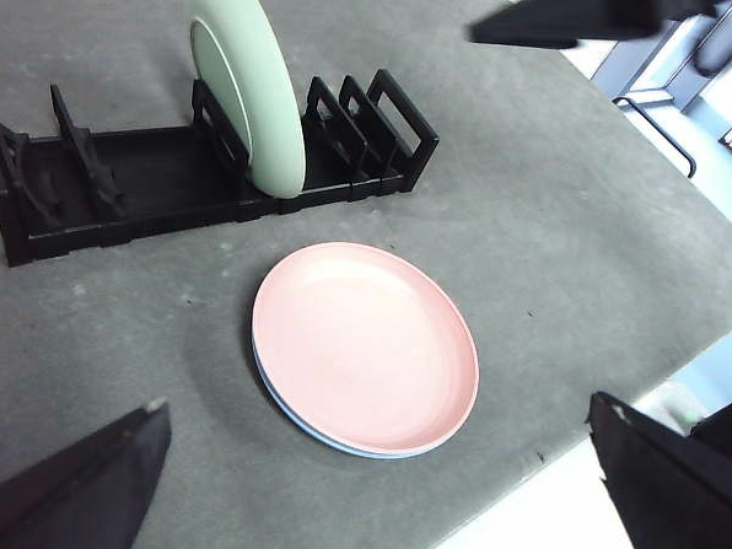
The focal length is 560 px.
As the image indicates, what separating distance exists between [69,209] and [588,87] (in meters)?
0.897

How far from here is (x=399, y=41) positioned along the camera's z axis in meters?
0.869

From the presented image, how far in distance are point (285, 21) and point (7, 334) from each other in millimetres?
569

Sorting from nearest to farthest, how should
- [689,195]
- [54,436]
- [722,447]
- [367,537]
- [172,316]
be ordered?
[54,436] → [367,537] → [172,316] → [722,447] → [689,195]

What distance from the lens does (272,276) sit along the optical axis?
0.466 m

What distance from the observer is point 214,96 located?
0.505m

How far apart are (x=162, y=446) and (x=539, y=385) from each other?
0.478 metres

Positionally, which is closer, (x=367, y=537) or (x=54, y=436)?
(x=54, y=436)

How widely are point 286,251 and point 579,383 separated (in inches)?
12.67

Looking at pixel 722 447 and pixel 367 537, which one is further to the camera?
pixel 722 447

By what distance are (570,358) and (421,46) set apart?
55.7 cm

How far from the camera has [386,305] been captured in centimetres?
52.5

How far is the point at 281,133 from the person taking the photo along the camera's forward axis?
423mm

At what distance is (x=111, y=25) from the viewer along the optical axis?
2.115ft

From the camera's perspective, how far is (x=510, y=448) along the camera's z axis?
19.05 inches

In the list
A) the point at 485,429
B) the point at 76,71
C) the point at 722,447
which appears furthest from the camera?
the point at 76,71

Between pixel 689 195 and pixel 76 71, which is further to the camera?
pixel 689 195

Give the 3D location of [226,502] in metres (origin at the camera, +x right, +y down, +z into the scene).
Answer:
(-0.094, 0.154, 0.380)

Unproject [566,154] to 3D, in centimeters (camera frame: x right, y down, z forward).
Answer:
(30.4, -18.2, 83.9)

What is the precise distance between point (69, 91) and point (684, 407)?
2.345ft

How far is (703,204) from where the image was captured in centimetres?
89.6

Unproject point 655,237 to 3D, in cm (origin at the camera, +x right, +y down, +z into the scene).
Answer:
(41.0, -5.2, 78.3)

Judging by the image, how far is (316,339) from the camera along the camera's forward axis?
47.6cm
